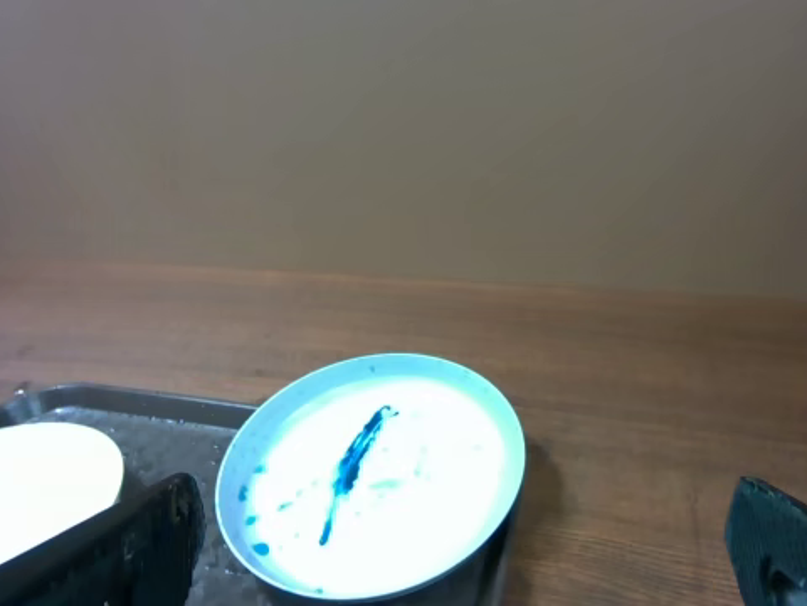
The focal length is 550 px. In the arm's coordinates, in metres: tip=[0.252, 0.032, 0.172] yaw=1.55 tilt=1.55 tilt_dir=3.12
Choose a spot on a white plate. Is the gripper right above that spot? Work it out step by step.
White plate: at (27, 477)
Where the gripper would land: below the picture
Gap right in the picture ~ -0.297 m
Gap up in the picture ~ 0.200 m
Picture right, in the arm's axes = (cos(yaw), sin(yaw)) = (cos(1.55), sin(1.55)) = (0.021, 1.000)
Picture up, in the arm's axes = (-sin(yaw), cos(yaw)) = (-1.000, 0.021)
Move = gap right * picture right + gap up * picture up = -0.297 * (0.021, 1.000) + 0.200 * (-1.000, 0.021) = (-0.206, -0.293) m
Target = tip + move = (0.252, 0.032) + (-0.206, -0.293) = (0.046, -0.261) m
Distance to move = sqrt((-0.206)**2 + (-0.293)**2) = 0.358 m
Lined up (within 0.02 m)? 0.358 >= 0.02, so no
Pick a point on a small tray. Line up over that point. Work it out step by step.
Small tray: at (170, 430)
Where the gripper would land: below the picture
Gap right in the picture ~ -0.226 m
Gap up in the picture ~ 0.250 m
Picture right, in the arm's axes = (cos(yaw), sin(yaw)) = (cos(1.55), sin(1.55)) = (0.021, 1.000)
Picture up, in the arm's axes = (-sin(yaw), cos(yaw)) = (-1.000, 0.021)
Move = gap right * picture right + gap up * picture up = -0.226 * (0.021, 1.000) + 0.250 * (-1.000, 0.021) = (-0.255, -0.221) m
Target = tip + move = (0.252, 0.032) + (-0.255, -0.221) = (-0.003, -0.189) m
Distance to move = sqrt((-0.255)**2 + (-0.221)**2) = 0.337 m
Lined up already (within 0.02 m)? 0.337 >= 0.02, so no
